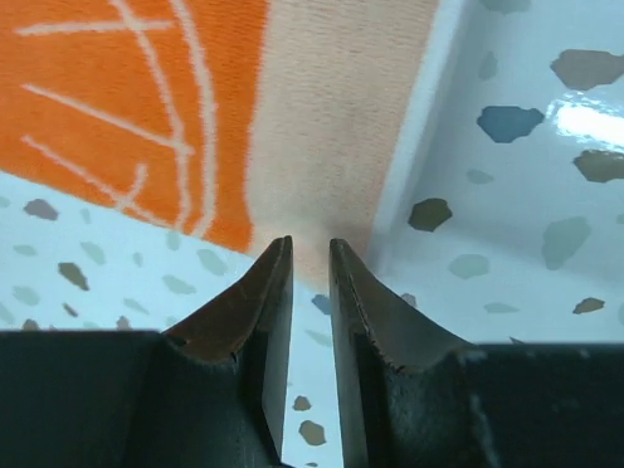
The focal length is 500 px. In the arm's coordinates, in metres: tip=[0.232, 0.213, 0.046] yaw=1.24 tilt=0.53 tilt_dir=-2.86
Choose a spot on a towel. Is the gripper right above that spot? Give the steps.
Towel: pixel (188, 57)
Going straight down, the gripper lands at: (332, 216)
Gap right in the image ≈ -0.044 m
Gap up in the image ≈ 0.052 m
Image right, in the arm's axes = (cos(yaw), sin(yaw)) = (cos(1.24), sin(1.24)) = (0.325, 0.946)
Image up, in the arm's axes = (-sin(yaw), cos(yaw)) = (-0.946, 0.325)
Move = gap right × image right + gap up × image up = -0.044 × (0.325, 0.946) + 0.052 × (-0.946, 0.325) = (-0.063, -0.025) m
Target = tip + move = (0.232, 0.213) + (-0.063, -0.025) = (0.169, 0.188) m
Distance to move = √((-0.063)² + (-0.025)²) = 0.068 m
Lined up (within 0.02 m)? 0.068 ≥ 0.02, so no
